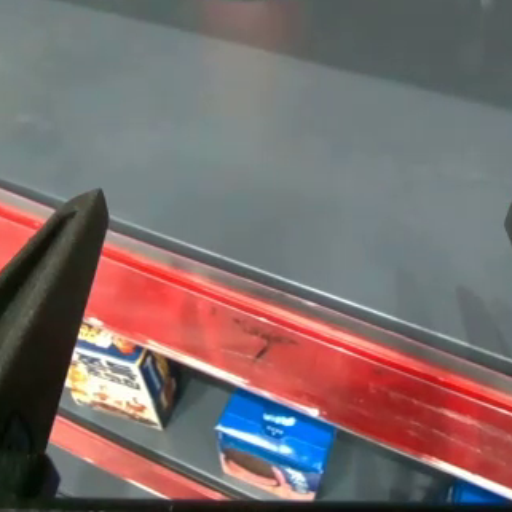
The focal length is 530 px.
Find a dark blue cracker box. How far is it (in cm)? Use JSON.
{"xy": [273, 441], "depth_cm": 39.6}
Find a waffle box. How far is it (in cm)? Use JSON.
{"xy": [122, 383], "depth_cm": 44.1}
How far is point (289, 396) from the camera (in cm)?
18.3
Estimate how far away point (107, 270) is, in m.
0.190
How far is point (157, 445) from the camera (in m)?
0.491
